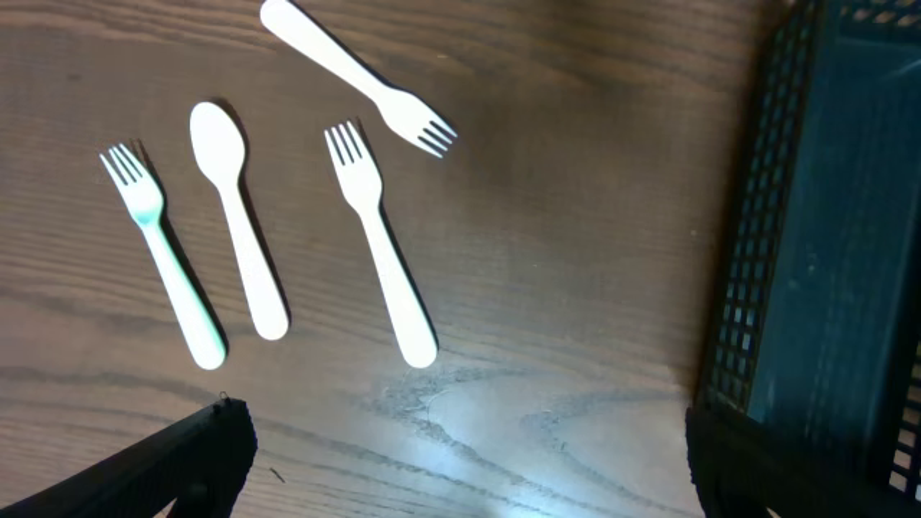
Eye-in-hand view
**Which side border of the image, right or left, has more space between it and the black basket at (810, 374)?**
Left

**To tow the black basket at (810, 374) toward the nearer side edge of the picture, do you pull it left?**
No

